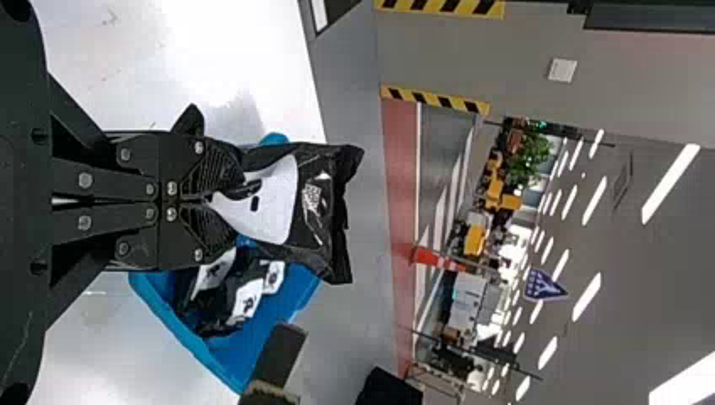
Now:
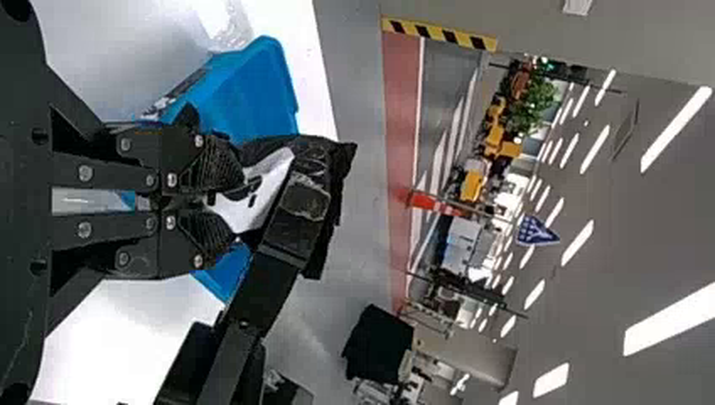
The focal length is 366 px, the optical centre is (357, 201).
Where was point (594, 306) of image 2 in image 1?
[612, 365]
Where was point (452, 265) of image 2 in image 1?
[459, 323]
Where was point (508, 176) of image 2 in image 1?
[510, 228]
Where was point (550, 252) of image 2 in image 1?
[559, 307]
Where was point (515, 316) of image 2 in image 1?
[529, 377]
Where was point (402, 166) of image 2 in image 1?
[404, 222]
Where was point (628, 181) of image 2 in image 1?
[630, 232]
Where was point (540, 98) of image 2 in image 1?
[536, 152]
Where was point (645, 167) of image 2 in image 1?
[646, 218]
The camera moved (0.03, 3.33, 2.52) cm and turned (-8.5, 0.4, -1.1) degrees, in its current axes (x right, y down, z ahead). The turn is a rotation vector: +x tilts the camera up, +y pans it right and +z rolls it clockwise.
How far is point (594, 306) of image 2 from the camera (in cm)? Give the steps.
Match in image 1: (612, 365)
Lens distortion: small
Without the rotation = (612, 365) rotated by (8.5, -0.4, 1.1) degrees = (592, 307)
Disparity in x = 592 - 594 = -2 px, too small to triangulate
Estimated depth ≈ 420.5 cm
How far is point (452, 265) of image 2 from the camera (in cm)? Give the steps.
Match in image 1: (459, 323)
Lens distortion: small
Without the rotation = (459, 323) rotated by (8.5, -0.4, 1.1) degrees = (451, 267)
Disparity in y = 267 - 265 = 2 px, too small to triangulate
Estimated depth ≈ 791.1 cm
